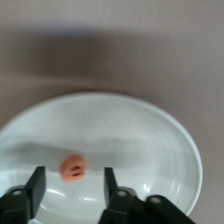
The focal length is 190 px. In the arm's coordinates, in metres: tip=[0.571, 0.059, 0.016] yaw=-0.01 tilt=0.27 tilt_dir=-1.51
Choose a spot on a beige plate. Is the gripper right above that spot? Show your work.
Beige plate: at (163, 137)
Spot straight below the gripper: (75, 172)
Gap right in the image ≈ 0.079 m
Gap up in the image ≈ 0.031 m
Image right, in the arm's axes = (cos(yaw), sin(yaw)) = (cos(-0.01), sin(-0.01)) = (1.000, -0.010)
Image up, in the arm's axes = (-sin(yaw), cos(yaw)) = (0.010, 1.000)
Move = gap right × image right + gap up × image up = 0.079 × (1.000, -0.010) + 0.031 × (0.010, 1.000) = (0.079, 0.030) m
New position = tip + move = (0.571, 0.059) + (0.079, 0.030) = (0.650, 0.089) m
Distance to move = √(0.079² + 0.030²) = 0.085 m
Lined up (within 0.02 m)? 0.085 ≥ 0.02, so no
